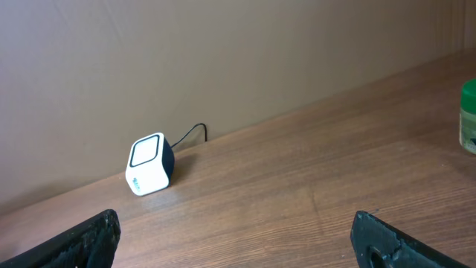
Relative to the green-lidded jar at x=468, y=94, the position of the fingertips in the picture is lower.
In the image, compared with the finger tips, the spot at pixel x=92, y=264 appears lower.
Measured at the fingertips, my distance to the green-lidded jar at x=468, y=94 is 34.0 centimetres.
